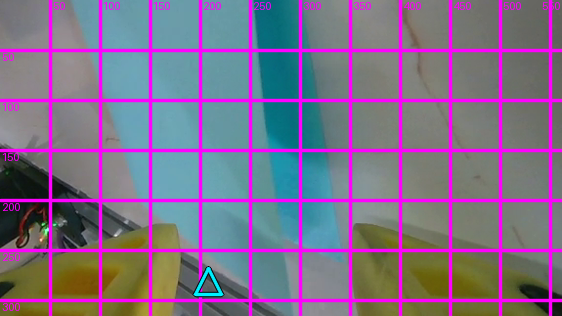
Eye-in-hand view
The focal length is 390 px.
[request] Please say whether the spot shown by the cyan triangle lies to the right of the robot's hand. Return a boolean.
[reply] false
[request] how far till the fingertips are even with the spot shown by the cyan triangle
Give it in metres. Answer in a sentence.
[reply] In the gripper's forward direction, the gap from the tips to the spot shown by the cyan triangle measures 0.07 m.
